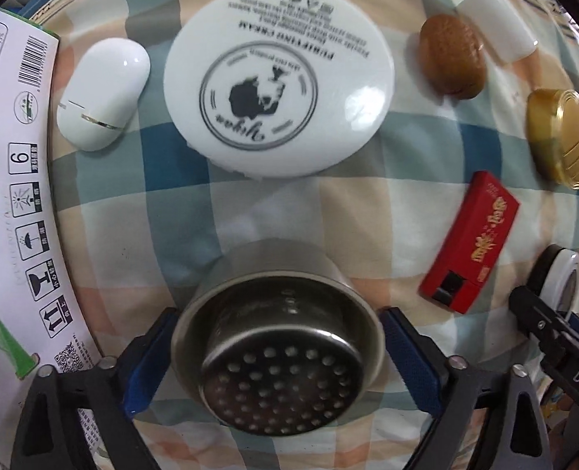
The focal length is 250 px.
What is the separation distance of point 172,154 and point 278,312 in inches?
3.00

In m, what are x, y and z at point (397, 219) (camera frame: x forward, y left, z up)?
(0.101, -0.046, 0.007)

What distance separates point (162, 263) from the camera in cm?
10.2

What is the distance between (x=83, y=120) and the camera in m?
0.074

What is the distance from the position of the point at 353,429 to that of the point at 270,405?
0.382ft

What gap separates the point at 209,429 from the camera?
0.414 ft

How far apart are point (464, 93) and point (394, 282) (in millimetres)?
90

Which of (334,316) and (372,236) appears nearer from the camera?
(334,316)

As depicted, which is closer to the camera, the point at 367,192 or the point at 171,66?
the point at 171,66

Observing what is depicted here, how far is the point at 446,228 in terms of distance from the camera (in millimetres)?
102

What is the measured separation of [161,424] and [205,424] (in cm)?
3.8

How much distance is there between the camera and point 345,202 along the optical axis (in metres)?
0.099

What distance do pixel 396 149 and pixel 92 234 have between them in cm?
14.7

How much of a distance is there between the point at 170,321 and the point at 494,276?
169mm

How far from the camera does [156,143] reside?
9.2cm

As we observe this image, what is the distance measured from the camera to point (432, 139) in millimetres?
92

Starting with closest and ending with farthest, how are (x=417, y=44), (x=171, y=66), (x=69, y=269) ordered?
(x=171, y=66) < (x=417, y=44) < (x=69, y=269)

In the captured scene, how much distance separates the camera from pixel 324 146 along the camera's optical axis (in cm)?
6.3

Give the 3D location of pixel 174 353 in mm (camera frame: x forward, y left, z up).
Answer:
(69, 37, -38)

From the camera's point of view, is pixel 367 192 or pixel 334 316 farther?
pixel 367 192

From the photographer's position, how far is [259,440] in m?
0.129

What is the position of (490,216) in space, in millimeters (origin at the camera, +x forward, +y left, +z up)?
(95, -98, 9)

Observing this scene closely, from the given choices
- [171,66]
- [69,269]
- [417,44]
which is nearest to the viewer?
[171,66]
